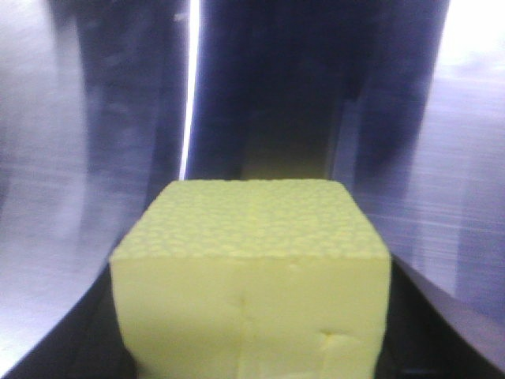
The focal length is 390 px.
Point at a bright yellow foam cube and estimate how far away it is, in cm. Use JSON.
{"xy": [251, 268], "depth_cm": 7.3}
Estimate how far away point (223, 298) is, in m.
0.074
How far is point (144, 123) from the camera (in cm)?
21.2
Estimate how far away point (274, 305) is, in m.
0.075
